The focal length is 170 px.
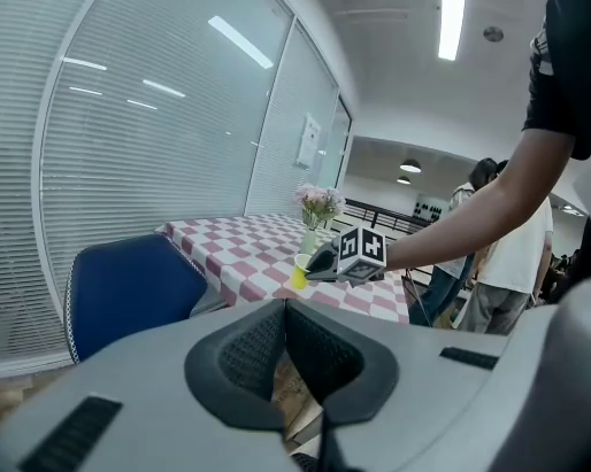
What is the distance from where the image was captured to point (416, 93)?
2.069 m

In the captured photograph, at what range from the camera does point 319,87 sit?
1.407 m

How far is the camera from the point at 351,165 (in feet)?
15.760

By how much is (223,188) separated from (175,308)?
2.367 ft

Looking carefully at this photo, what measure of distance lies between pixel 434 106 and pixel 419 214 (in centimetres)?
336.3

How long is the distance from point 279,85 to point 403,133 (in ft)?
7.899

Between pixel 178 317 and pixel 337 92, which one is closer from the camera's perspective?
pixel 178 317

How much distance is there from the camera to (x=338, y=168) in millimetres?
2672

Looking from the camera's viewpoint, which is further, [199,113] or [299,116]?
[299,116]

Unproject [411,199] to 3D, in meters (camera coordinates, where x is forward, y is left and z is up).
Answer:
(4.648, -3.505, 1.035)

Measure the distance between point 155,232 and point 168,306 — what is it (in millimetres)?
423

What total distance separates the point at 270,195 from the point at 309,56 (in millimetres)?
1398

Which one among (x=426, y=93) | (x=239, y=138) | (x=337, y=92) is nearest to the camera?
(x=239, y=138)

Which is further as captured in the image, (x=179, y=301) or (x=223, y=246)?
(x=223, y=246)

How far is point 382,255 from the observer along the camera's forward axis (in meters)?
0.303

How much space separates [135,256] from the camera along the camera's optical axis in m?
0.384

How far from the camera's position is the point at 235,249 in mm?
679

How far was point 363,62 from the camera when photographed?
2.108 meters

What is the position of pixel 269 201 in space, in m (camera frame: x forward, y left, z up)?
(1.406, 0.215, 0.286)

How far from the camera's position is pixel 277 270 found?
61.5 centimetres

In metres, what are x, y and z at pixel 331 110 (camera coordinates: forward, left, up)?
(1.779, -0.461, 1.521)

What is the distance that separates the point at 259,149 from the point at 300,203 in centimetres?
70.2

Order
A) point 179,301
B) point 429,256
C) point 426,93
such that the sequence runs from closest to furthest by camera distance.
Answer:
1. point 429,256
2. point 179,301
3. point 426,93
